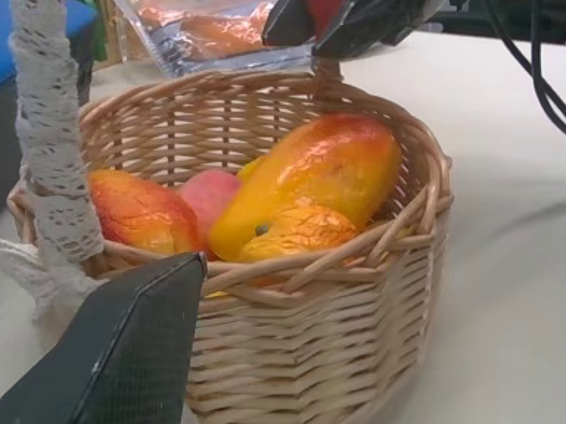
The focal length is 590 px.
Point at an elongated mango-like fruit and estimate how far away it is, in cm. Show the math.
Position in the image: (336, 162)
Opposite edges: (233, 199), (399, 158)
Span in the image = √((399 − 233)² + (199 − 158)²) = 171 px
Actual span ≈ 8.7 cm
Depth = focal length × actual span / span in the image = 590 × 8.7 / 171 = 30.0 cm
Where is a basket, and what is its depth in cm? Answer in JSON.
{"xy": [307, 339], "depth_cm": 20.6}
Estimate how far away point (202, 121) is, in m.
0.344
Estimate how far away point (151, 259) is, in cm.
18.9
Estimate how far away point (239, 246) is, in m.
0.258
